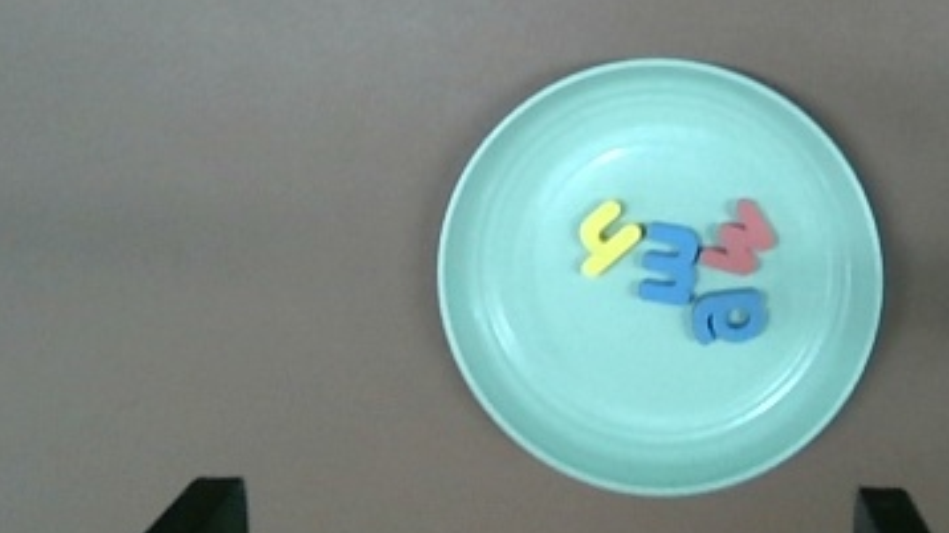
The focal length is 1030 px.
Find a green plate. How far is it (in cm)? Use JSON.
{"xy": [595, 375], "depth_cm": 49.3}
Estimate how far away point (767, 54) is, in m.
0.474
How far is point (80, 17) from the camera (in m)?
0.502
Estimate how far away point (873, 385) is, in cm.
48.6
